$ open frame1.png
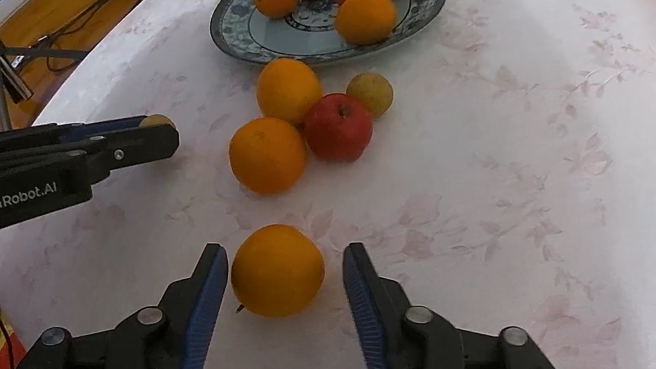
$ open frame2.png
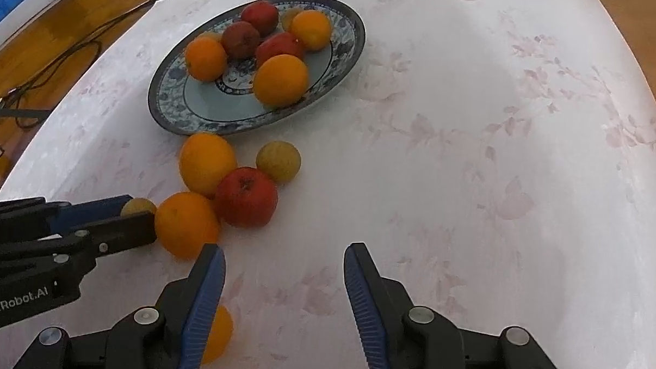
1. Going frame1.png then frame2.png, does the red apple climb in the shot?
no
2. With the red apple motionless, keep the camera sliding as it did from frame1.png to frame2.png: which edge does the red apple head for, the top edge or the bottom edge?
the bottom edge
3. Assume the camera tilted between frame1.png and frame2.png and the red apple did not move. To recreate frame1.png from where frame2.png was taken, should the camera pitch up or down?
down
